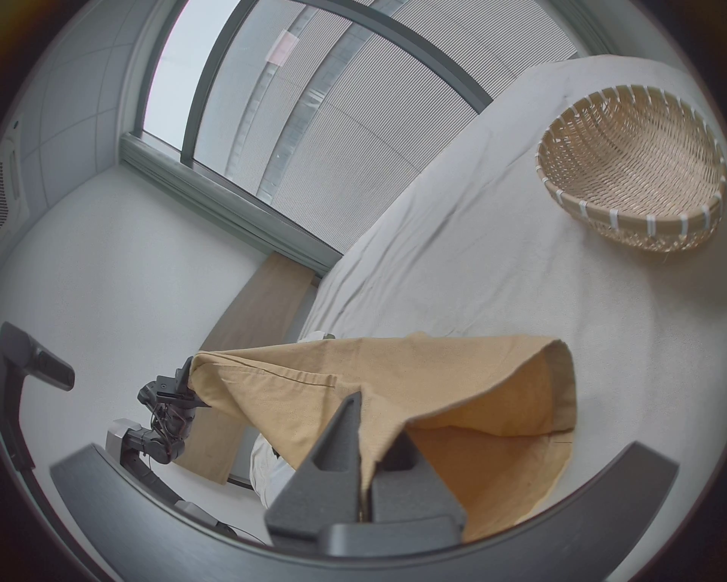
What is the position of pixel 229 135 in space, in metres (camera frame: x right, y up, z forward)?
(-0.986, 1.150, 1.027)

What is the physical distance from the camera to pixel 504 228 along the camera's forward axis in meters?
0.278

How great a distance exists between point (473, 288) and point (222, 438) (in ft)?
3.803

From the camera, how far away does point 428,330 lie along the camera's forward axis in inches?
12.75

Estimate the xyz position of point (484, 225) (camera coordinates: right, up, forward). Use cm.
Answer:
(23.3, 12.7, 32.8)

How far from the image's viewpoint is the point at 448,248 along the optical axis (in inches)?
15.51

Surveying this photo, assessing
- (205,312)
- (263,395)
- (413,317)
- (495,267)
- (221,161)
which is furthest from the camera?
(221,161)

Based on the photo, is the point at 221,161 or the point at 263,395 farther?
the point at 221,161

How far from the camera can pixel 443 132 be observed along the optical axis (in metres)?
0.898

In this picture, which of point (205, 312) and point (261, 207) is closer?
point (205, 312)

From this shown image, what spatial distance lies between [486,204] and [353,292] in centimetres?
55.2

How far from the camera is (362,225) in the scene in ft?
4.613

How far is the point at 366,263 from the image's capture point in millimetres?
838

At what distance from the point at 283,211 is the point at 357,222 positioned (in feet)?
1.998

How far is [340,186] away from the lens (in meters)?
1.242

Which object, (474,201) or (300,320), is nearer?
(474,201)

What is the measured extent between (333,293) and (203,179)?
4.394 feet

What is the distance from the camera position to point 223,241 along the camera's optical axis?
1331 millimetres

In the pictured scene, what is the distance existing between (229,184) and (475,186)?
5.607ft

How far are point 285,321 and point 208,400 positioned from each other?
106.5 centimetres

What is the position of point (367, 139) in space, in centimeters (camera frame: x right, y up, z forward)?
(2.6, 92.7, 100.9)

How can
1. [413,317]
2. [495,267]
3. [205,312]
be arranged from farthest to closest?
[205,312], [413,317], [495,267]

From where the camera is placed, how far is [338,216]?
4.556ft
